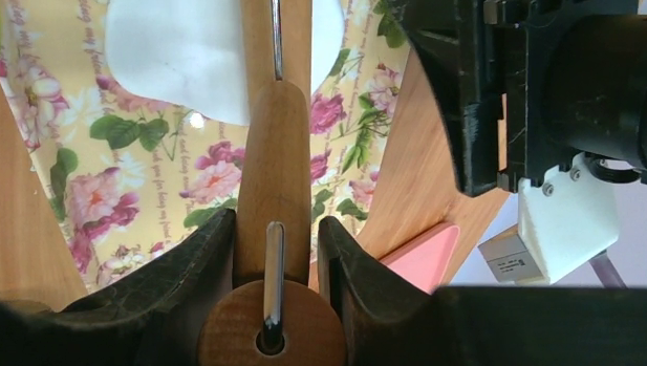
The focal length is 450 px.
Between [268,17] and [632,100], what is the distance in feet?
0.452

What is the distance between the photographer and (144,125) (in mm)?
218

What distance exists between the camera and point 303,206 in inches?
5.49

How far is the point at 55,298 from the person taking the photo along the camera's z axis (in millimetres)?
253

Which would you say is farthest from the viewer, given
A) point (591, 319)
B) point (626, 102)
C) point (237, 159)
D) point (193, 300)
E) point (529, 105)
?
point (237, 159)

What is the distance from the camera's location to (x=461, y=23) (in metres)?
0.190

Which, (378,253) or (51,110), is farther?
(378,253)

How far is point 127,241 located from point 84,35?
0.414 feet

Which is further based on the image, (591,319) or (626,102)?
(626,102)

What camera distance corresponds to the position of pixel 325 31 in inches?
9.38

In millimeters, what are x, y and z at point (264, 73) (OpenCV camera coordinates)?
(-25, -47, 191)

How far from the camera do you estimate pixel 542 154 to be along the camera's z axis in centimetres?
20.5

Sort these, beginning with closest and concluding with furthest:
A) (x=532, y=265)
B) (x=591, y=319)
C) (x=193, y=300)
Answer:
(x=591, y=319), (x=193, y=300), (x=532, y=265)

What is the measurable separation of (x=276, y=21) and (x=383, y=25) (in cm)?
11.3

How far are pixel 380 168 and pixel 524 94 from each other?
19.7 cm

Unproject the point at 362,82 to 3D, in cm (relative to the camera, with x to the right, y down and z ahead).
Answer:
(2.5, -6.6, 29.5)

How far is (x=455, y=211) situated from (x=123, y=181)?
0.413m

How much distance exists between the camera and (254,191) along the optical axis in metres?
0.139

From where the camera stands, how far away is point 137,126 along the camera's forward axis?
0.215m

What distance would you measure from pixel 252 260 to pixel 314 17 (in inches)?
5.84

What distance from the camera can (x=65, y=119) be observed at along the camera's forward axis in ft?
0.628

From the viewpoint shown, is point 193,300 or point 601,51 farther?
point 601,51

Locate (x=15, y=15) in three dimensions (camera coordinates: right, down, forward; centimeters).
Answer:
(-11.5, -6.2, 15.7)
